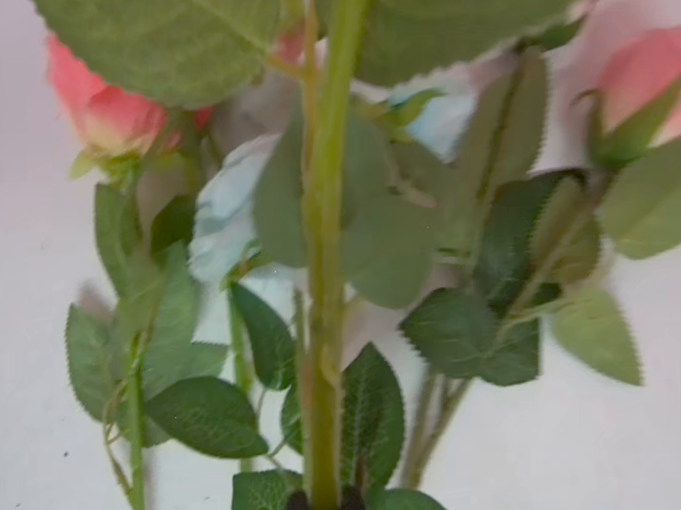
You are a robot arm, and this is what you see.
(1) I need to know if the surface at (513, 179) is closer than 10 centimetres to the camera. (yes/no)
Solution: No.
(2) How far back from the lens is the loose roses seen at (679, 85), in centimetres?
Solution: 19.3 centimetres.
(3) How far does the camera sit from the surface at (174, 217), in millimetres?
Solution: 227 millimetres.
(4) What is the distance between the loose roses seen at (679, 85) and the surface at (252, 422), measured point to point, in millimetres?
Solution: 207 millimetres.
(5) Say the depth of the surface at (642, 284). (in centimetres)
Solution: 22.9 centimetres.
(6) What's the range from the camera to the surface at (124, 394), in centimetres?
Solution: 22.5 centimetres.
